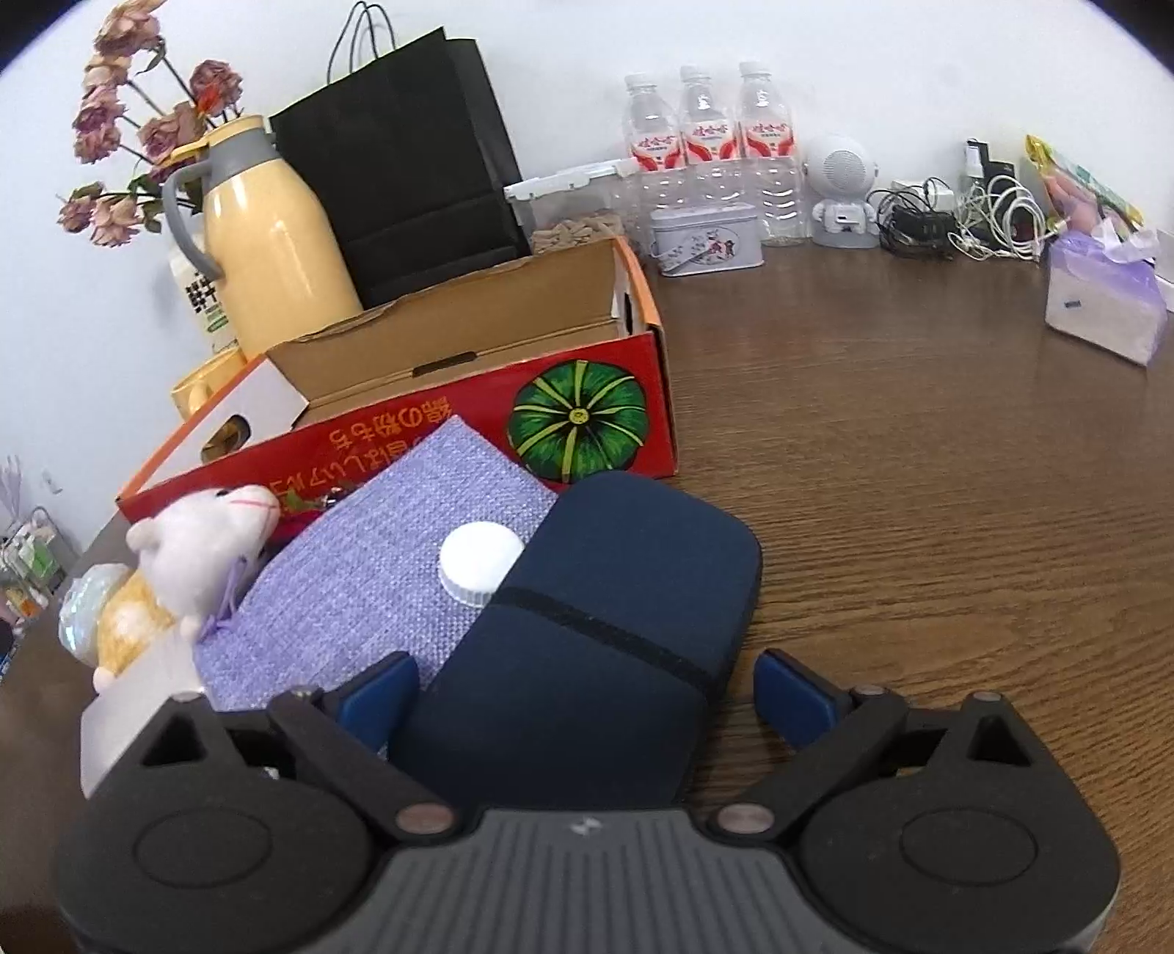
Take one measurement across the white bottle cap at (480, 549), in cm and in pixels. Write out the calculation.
Physical size ~ 2.9 cm
Edge pixels: (450, 595), (497, 524)
Size in pixels = sqrt((497 - 450)**2 + (595 - 524)**2) = 85 px
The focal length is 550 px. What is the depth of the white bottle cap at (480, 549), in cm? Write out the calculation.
Depth = focal length * physical size / size in pixels = 550 * 2.9 / 85 = 18.8 cm
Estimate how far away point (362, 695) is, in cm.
10.6
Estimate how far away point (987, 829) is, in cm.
4.4
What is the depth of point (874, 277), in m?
0.406
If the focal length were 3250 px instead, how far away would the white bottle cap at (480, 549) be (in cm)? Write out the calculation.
Depth = focal length * physical size / size in pixels = 3250 * 2.9 / 85 = 110.9 cm
